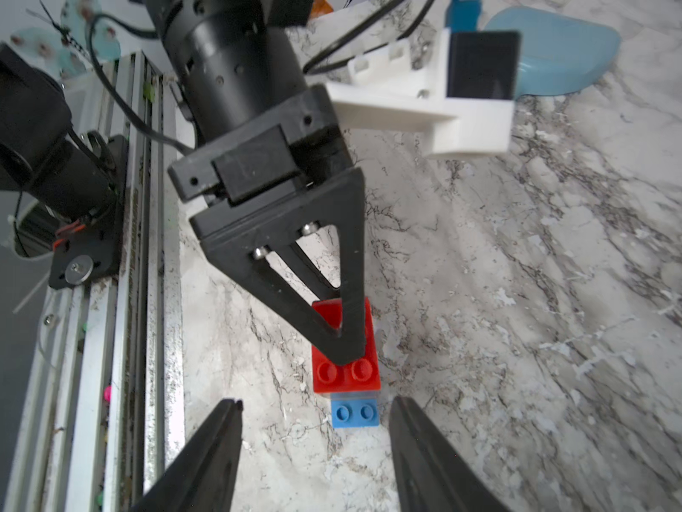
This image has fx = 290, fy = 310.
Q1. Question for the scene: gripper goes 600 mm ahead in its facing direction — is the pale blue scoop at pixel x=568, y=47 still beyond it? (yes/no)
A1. no

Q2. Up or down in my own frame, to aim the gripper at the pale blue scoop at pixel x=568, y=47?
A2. The gripper should go up.

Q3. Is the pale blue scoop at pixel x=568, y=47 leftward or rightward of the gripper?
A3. The pale blue scoop at pixel x=568, y=47? right.

